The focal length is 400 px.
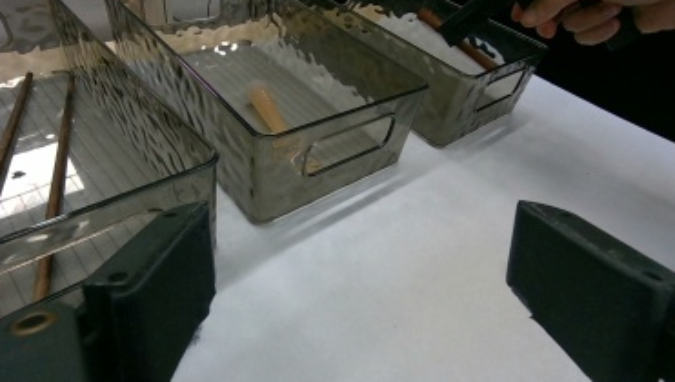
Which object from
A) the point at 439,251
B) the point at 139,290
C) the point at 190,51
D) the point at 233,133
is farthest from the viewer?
the point at 190,51

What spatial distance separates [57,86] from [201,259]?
0.34 m

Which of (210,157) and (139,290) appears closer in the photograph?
(139,290)

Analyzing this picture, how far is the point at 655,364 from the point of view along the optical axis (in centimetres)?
6.6

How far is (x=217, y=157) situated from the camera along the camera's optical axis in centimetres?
19.8

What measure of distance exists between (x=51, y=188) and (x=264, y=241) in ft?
0.47

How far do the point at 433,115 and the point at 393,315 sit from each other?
0.20 m

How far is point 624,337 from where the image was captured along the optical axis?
0.07 meters

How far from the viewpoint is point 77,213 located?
0.16 m

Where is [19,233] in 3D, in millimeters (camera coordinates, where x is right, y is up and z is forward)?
(-120, -16, 146)

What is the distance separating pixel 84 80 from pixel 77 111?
31 millimetres

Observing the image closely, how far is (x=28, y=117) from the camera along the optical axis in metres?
0.30

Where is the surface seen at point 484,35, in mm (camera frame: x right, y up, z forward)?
(169, 179, 456)

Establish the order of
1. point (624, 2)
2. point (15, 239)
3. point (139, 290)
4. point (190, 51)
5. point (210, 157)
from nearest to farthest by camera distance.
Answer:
1. point (139, 290)
2. point (15, 239)
3. point (210, 157)
4. point (624, 2)
5. point (190, 51)

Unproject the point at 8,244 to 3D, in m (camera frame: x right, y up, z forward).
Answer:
(-0.123, -0.020, 0.144)

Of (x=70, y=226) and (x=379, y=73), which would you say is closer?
(x=70, y=226)

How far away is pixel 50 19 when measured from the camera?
0.33 meters

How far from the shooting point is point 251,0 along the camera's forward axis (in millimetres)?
435

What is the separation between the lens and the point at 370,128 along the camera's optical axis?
1.176ft

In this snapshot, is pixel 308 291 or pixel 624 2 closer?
pixel 308 291

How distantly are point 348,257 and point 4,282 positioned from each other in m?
0.19

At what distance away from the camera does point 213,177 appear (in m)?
0.20
